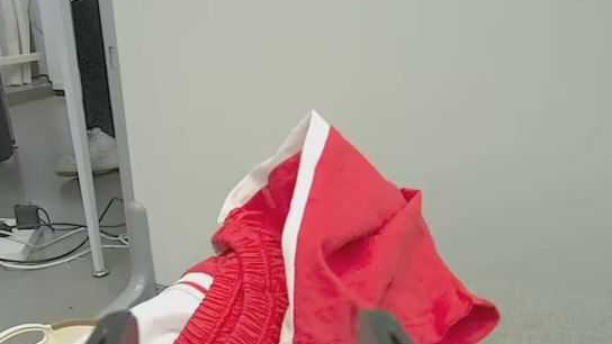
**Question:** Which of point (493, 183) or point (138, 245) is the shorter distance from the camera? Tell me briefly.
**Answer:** Looks like point (493, 183).

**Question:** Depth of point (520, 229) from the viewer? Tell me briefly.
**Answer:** Its depth is about 76.7 centimetres.

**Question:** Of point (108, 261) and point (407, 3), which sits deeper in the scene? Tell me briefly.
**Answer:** Point (108, 261).

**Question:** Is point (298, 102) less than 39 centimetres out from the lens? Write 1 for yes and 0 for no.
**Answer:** 0

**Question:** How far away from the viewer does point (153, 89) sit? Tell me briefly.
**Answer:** Its depth is about 91.3 centimetres.

